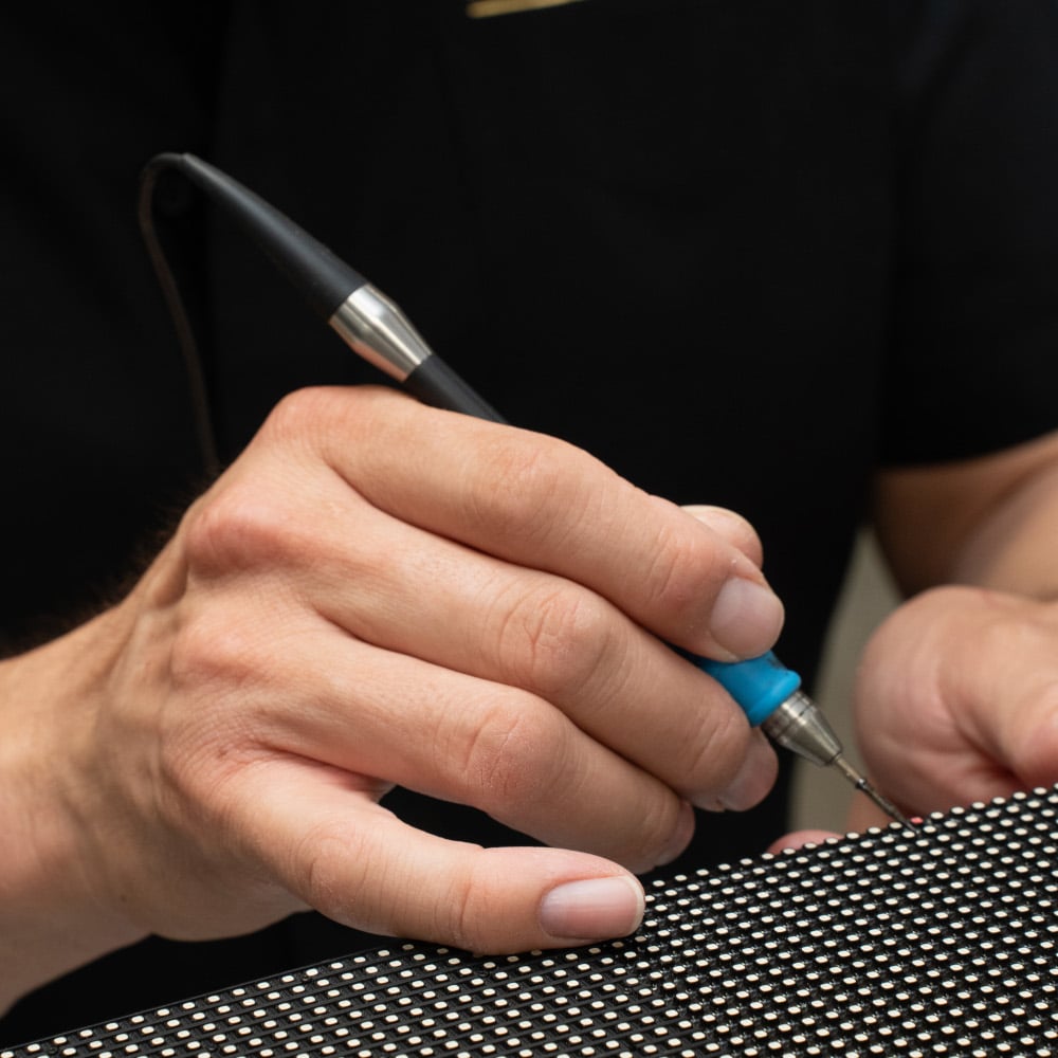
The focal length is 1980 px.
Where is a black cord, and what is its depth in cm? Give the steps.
Pixel: (178, 312)
Opposite edges: (146, 166), (213, 474)
Apparent span = √((213 − 146)² + (474 − 166)²) = 315 px
True span ≈ 6.1 cm
Distance from the camera = focal length × true span / apparent span = 1980 × 6.1 / 315 = 38.3 cm
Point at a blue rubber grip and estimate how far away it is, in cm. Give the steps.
Pixel: (753, 683)
Opposite edges: (691, 659), (790, 694)
Apparent span = √((790 − 691)² + (694 − 659)²) = 105 px
True span ≈ 1.6 cm
Distance from the camera = focal length × true span / apparent span = 1980 × 1.6 / 105 = 30.2 cm
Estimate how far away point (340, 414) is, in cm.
31.4
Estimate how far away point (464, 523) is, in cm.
29.9
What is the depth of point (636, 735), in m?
0.303
